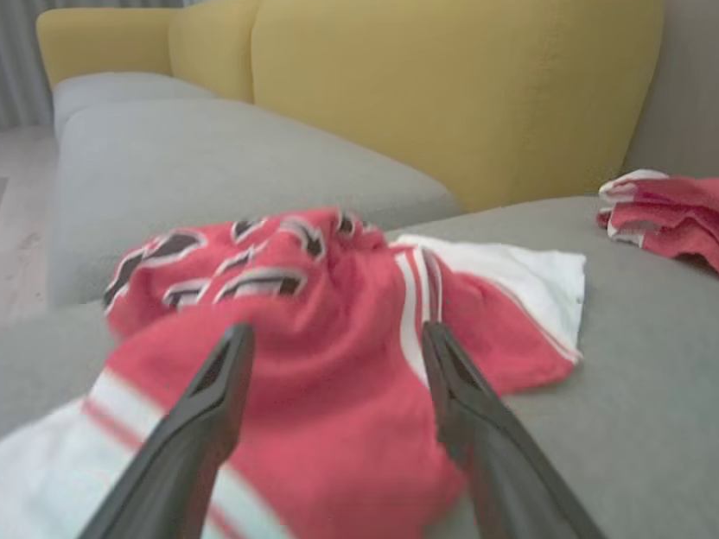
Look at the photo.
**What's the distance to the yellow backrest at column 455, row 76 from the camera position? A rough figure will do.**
717 mm

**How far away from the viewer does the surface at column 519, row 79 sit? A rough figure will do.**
633 mm

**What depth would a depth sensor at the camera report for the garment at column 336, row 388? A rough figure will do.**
140 mm

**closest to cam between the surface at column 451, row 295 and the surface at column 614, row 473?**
The surface at column 614, row 473

